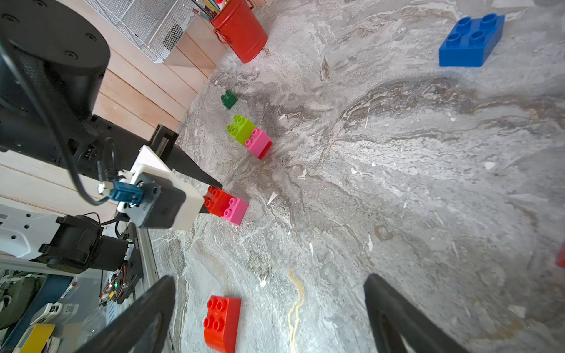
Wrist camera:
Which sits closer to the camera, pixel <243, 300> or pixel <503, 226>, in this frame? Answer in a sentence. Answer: In the depth comparison of pixel <243, 300> and pixel <503, 226>, the closer one is pixel <503, 226>.
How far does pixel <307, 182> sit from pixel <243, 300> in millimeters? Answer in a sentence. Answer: Measured in 3D, the distance from pixel <243, 300> to pixel <307, 182> is 148 mm.
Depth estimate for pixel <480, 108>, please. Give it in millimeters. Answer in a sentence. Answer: The z-distance from the camera to pixel <480, 108> is 163 mm.
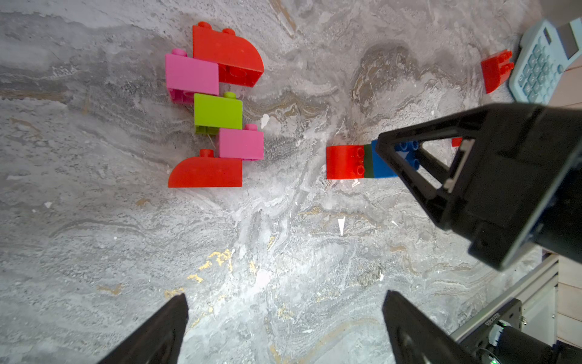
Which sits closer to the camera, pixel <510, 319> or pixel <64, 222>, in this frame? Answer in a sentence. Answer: In the depth comparison of pixel <510, 319> and pixel <64, 222>, the closer one is pixel <64, 222>.
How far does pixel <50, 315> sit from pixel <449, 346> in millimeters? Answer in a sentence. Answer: Measured in 3D, the distance from pixel <449, 346> to pixel <50, 315> is 221 mm.
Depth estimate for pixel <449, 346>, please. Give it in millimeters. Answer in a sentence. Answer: The z-distance from the camera to pixel <449, 346> is 63 mm.
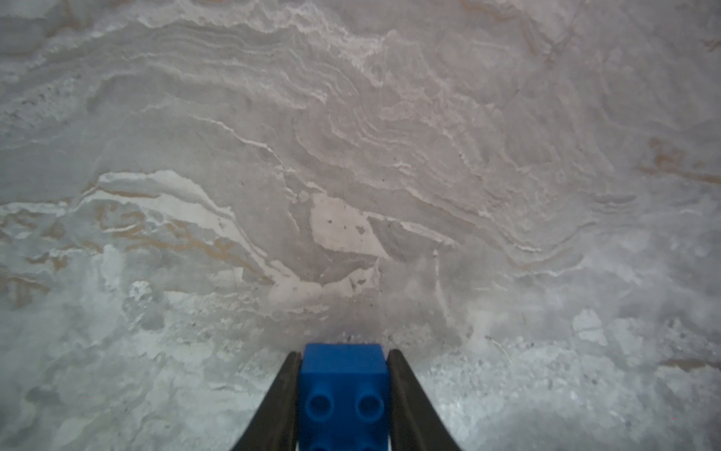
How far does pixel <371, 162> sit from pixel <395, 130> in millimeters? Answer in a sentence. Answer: Measured in 3D, the distance from pixel <395, 130> to pixel <371, 162> is 16 mm.
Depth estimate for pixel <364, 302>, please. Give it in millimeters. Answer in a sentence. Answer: The z-distance from the camera to pixel <364, 302> is 106 mm.
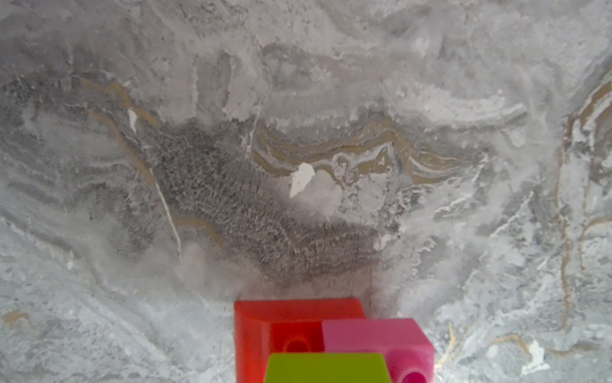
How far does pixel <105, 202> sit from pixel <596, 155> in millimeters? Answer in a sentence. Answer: Measured in 3D, the distance from pixel <596, 155> to pixel <105, 202> is 184 mm.
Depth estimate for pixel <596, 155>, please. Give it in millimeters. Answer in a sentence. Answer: The z-distance from the camera to pixel <596, 155> is 134 mm.
